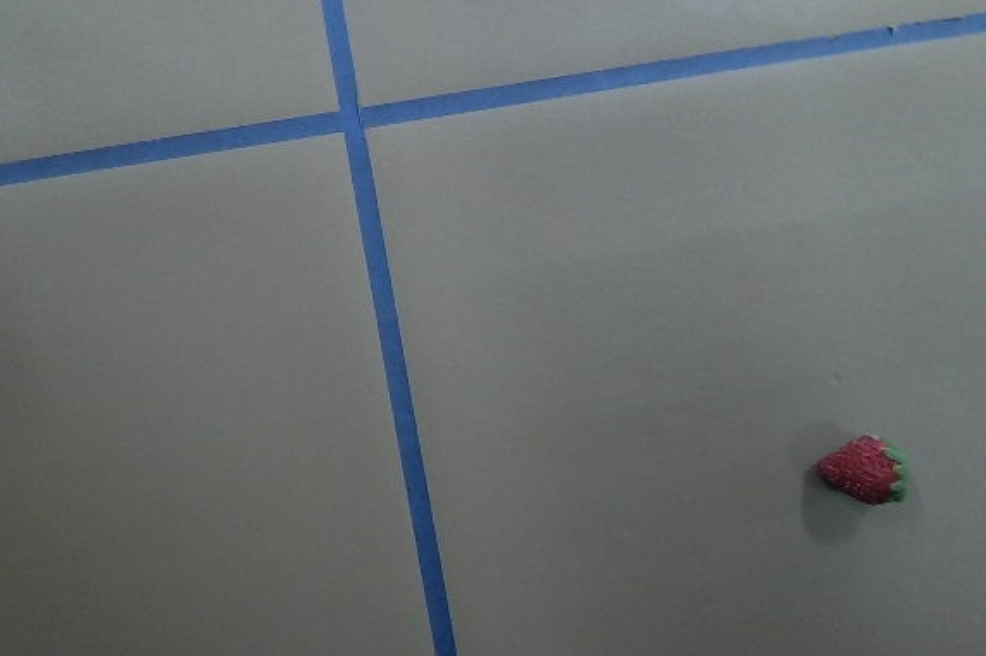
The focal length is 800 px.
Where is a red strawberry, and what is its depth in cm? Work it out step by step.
Pixel: (866, 469)
Edge pixels: (852, 496), (881, 439)
Apparent size = √((881 - 852)² + (496 - 439)²) = 64 px
Physical size ≈ 2.9 cm
Depth = focal length × physical size / apparent size = 800 × 2.9 / 64 = 36.2 cm
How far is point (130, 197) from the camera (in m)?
0.365
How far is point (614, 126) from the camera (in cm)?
37.9
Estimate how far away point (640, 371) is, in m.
0.377
